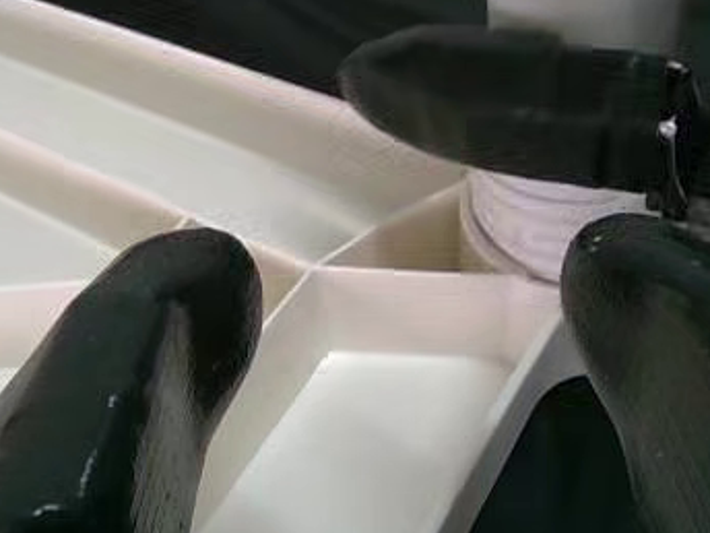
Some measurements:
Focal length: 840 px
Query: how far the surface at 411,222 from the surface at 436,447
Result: 5.7 centimetres
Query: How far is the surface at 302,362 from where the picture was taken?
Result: 19.2 centimetres
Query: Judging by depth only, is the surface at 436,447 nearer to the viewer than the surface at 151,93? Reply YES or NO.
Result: YES
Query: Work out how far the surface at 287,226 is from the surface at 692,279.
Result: 14.7 centimetres
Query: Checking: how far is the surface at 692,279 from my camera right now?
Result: 7.7 centimetres
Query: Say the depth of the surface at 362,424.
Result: 18.3 centimetres
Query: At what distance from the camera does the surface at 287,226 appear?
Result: 21.5 centimetres
